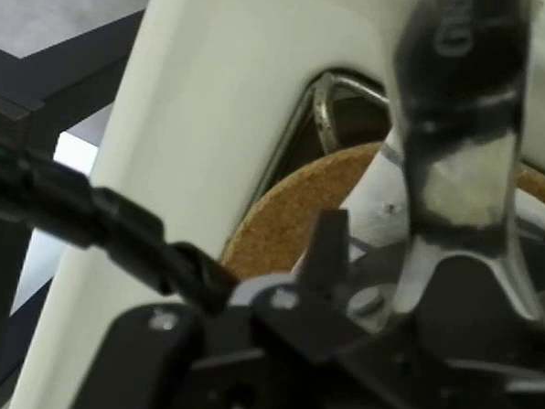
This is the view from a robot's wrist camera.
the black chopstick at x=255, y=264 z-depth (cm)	black chopstick not found
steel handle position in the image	x=465, y=18
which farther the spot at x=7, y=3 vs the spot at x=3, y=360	spot at x=7, y=3
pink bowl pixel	not found
